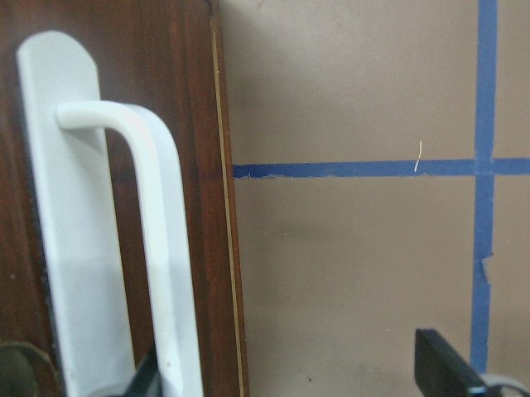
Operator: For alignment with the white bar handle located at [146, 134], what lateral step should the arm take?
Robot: 48 millimeters left
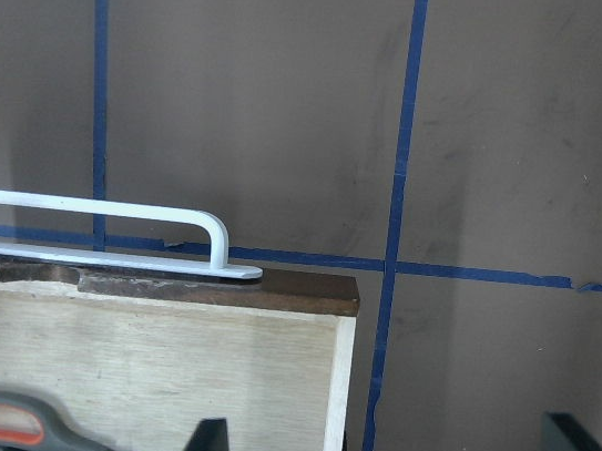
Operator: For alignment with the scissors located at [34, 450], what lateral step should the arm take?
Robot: 207 millimeters left
